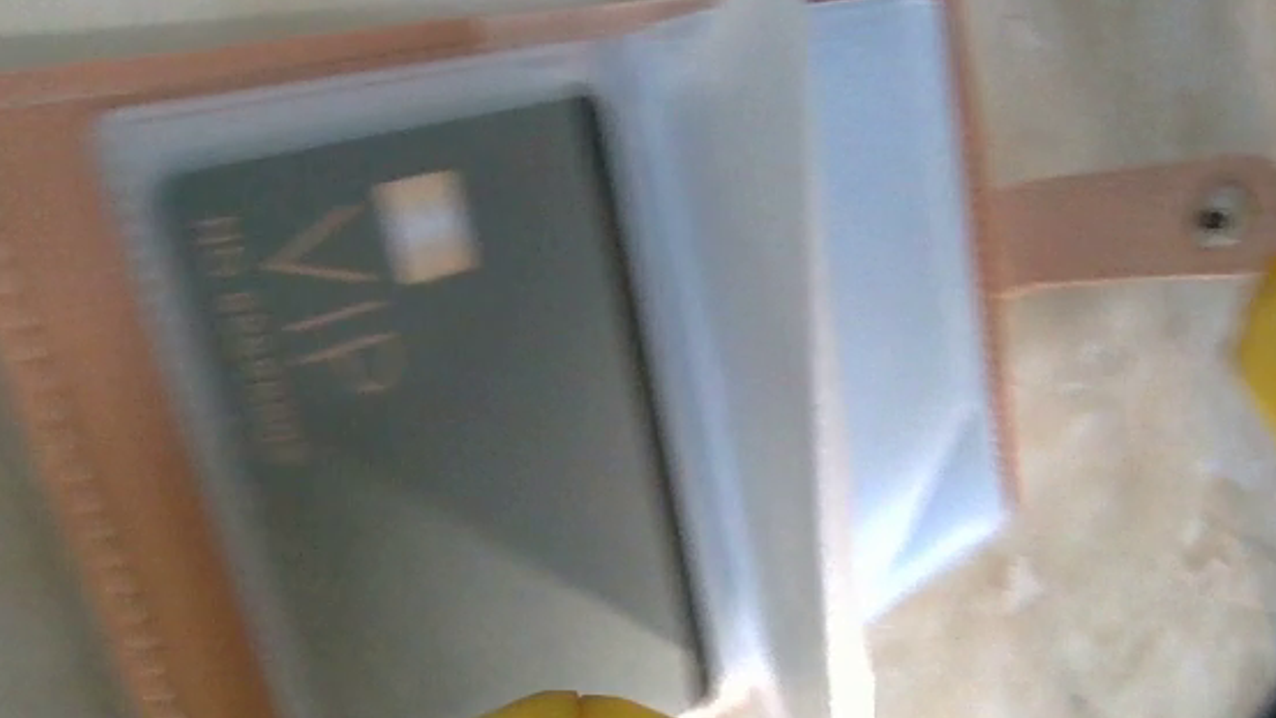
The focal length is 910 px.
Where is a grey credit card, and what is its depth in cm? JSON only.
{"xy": [409, 298], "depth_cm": 10.2}
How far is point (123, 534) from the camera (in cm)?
9.2
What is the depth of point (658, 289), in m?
0.121
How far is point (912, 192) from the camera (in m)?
0.148
